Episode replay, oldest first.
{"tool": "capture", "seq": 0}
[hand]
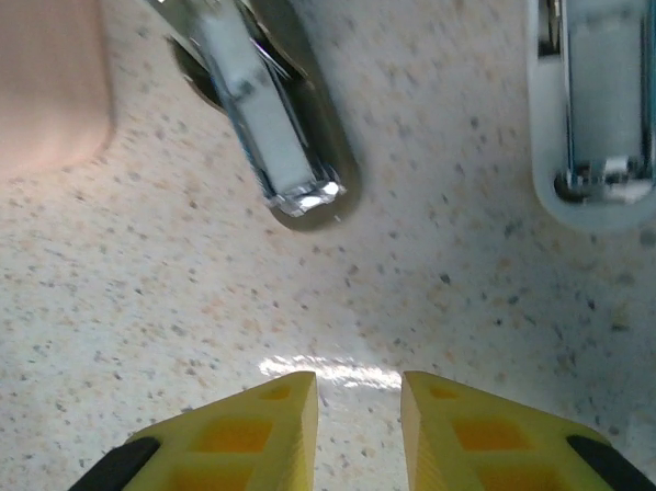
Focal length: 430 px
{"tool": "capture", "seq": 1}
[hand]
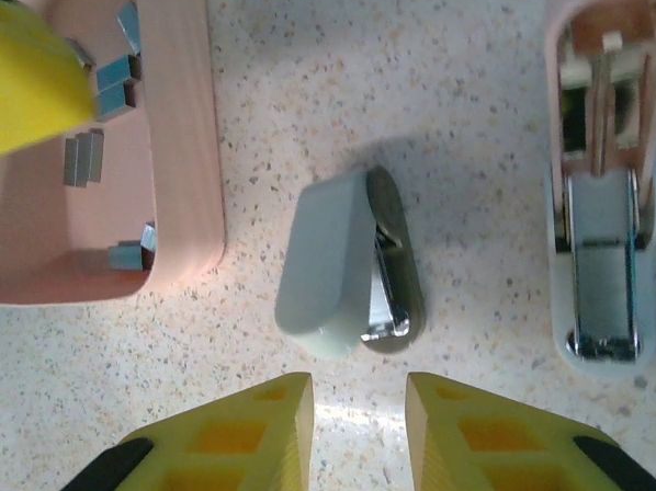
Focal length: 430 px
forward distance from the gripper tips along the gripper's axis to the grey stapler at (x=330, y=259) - 1.3 inches
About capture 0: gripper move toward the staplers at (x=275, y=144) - left by 0.8 inches / up by 1.8 inches / forward by 1.5 inches
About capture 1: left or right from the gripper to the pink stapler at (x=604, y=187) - right
